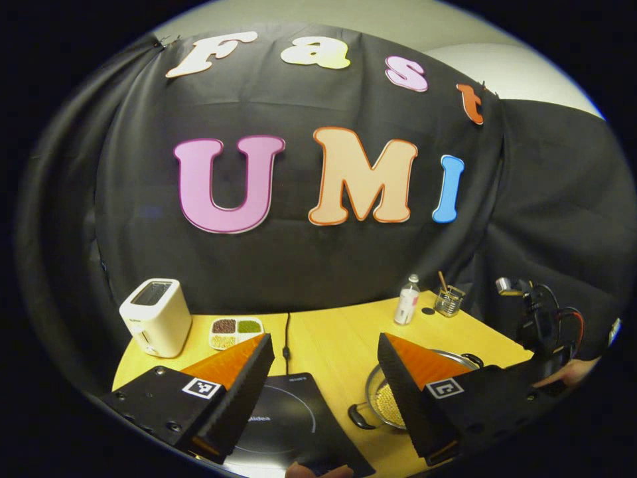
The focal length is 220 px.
* **distance camera to point (387, 293) (cm):** 73.7
* **distance point (377, 182) to point (223, 297) (cm):** 59.0
* **point (223, 297) distance to camera (cm):** 57.4
* **point (332, 117) depth estimate (cm):** 48.0
* **real distance point (342, 350) to point (302, 166) (cm):** 53.8
* **point (193, 174) camera range (cm):** 44.8
* **point (193, 174) → point (332, 117) length (cm):** 40.0
* **point (342, 350) depth (from camera) (cm):** 46.7
